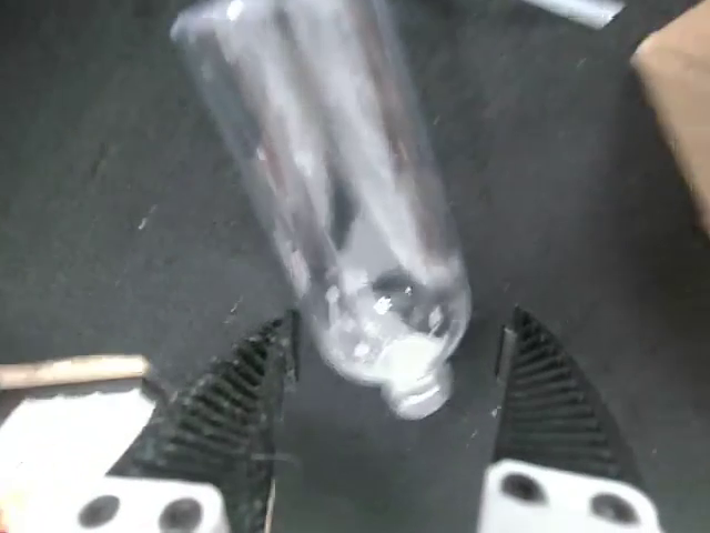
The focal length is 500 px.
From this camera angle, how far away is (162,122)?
0.427 ft

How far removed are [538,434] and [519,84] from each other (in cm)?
7.7

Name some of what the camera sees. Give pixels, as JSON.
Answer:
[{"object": "clear bottle", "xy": [334, 212]}]

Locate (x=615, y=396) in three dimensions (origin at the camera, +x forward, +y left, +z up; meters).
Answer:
(0.160, -0.084, -0.043)

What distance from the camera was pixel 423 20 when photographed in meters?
0.113

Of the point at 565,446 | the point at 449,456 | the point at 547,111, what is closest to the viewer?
the point at 565,446

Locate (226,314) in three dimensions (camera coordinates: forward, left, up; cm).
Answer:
(15.8, 3.8, -1.7)

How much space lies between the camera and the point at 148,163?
13.6 cm

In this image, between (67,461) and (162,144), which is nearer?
(162,144)

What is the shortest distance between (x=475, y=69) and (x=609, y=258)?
63 mm

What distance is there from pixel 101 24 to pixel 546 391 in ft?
0.422

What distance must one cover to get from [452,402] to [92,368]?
0.404 ft

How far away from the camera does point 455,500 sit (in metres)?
0.192

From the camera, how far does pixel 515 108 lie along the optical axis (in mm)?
120

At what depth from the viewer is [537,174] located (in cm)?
12.8

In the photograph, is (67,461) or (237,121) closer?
(237,121)

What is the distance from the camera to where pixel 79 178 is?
0.459 feet

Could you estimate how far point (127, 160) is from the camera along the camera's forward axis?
0.447 ft
